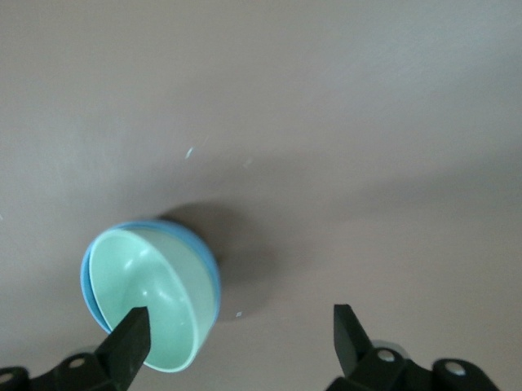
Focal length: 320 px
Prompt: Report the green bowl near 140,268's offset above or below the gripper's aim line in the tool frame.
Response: The gripper should go 1.3 in down.

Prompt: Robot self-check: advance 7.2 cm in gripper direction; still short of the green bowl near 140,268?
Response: yep

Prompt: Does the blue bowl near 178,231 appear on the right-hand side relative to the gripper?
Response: nope

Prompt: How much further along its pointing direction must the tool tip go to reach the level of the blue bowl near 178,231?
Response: The blue bowl near 178,231: 5.4 in.

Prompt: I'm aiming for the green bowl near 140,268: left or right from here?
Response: Left, I think.

